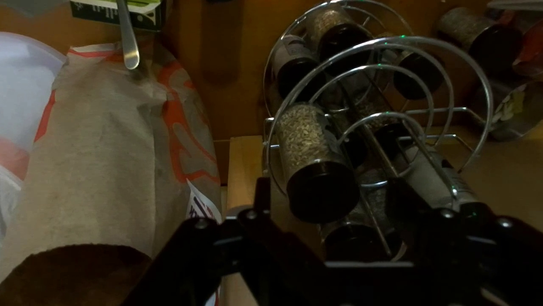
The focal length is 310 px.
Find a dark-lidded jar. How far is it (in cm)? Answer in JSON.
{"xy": [323, 192], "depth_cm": 18.4}
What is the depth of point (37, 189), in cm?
16.5
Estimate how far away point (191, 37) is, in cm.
34.8
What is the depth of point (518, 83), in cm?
37.9
